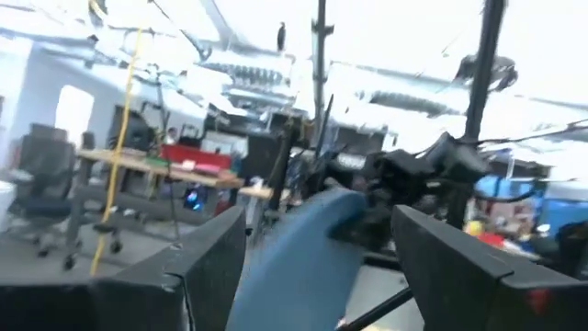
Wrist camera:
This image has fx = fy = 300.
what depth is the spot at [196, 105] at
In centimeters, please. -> It's about 536.1cm away.
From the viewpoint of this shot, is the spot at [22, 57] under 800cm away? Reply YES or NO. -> YES.
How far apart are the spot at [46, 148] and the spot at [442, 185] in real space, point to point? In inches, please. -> approx 139.5in
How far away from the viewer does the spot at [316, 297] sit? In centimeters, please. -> I'd say 29.7cm.
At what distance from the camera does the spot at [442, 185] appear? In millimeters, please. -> 386mm or so.
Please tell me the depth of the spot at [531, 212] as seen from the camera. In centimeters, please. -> I'd estimate 467.3cm.
